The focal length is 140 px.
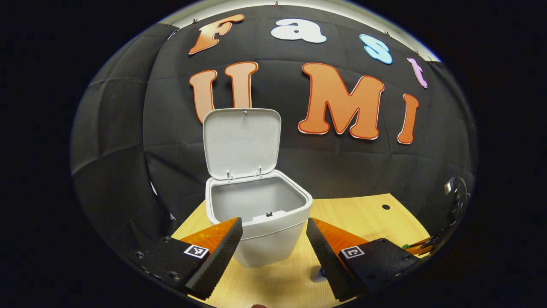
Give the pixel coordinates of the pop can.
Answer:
(318,273)

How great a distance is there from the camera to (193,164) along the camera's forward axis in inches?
24.47

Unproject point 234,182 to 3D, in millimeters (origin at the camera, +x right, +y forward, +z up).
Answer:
(-118, 392, -76)

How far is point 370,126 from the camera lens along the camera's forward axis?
19.00 inches

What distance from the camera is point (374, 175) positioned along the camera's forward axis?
61.8cm

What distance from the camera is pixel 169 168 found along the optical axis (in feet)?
1.99

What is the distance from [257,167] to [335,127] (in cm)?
35.5

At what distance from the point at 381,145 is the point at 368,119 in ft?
0.59

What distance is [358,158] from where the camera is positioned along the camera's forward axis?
0.57 metres

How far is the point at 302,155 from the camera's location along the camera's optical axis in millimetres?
583

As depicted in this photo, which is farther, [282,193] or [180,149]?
[180,149]

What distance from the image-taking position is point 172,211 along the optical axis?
70.0 cm

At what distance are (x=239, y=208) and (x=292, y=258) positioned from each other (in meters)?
0.29

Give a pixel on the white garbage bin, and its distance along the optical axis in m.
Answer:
[261,239], 0.237 m

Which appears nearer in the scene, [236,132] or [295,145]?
[236,132]

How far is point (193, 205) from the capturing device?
73.0cm

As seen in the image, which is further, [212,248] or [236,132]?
[236,132]

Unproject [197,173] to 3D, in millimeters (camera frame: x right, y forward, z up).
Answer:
(-411, 649, -87)

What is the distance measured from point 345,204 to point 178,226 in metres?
1.17
